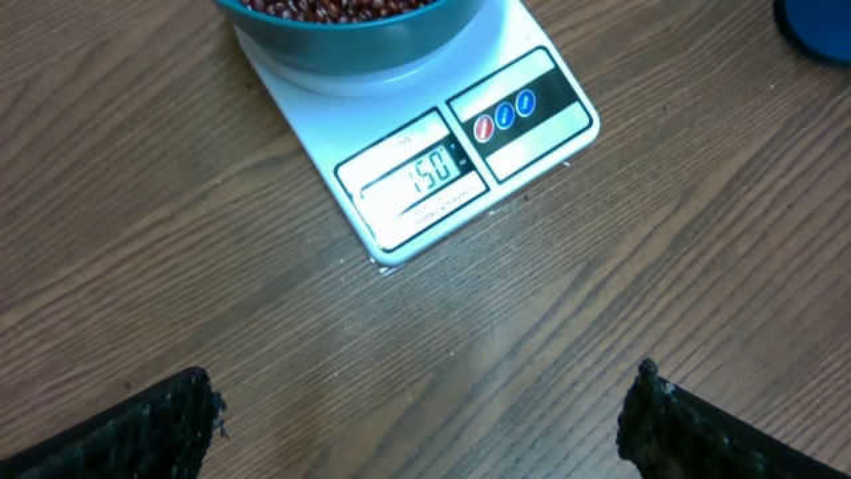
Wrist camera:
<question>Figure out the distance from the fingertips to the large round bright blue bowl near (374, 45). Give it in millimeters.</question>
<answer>140</answer>
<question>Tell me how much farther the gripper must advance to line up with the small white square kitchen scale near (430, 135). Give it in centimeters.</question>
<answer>16.9</answer>
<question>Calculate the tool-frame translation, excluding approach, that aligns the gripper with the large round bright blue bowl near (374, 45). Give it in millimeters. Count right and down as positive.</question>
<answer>(-21, -66)</answer>
